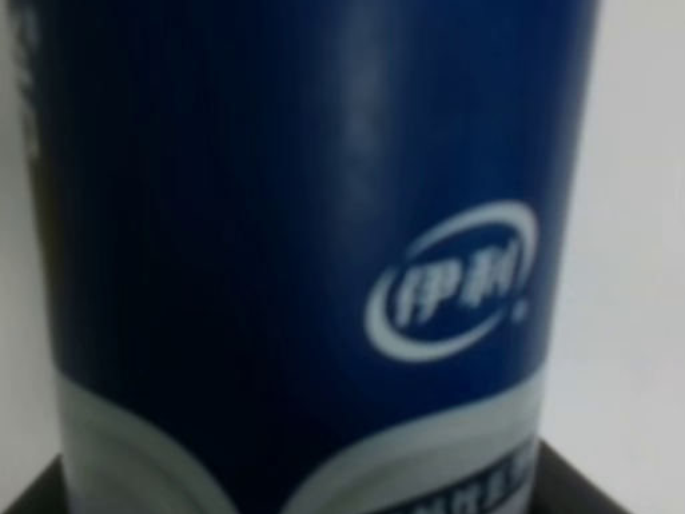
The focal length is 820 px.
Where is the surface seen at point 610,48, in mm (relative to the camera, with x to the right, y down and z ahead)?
(67, -52, 210)

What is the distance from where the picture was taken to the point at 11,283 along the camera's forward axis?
19.8 cm

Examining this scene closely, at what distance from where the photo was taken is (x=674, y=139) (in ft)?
0.705

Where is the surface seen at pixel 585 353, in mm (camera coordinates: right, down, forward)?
(64, 25, 218)

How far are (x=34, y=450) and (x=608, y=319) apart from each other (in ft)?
0.495

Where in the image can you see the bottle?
(294, 251)

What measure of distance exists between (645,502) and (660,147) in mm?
96

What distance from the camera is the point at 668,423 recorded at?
0.223 m

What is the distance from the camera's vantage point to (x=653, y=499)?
22.5cm

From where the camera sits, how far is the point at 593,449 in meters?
0.222

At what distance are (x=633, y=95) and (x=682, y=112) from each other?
1.4cm

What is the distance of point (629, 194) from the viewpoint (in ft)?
0.705

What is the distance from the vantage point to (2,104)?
194mm

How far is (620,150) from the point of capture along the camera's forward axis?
21.3cm
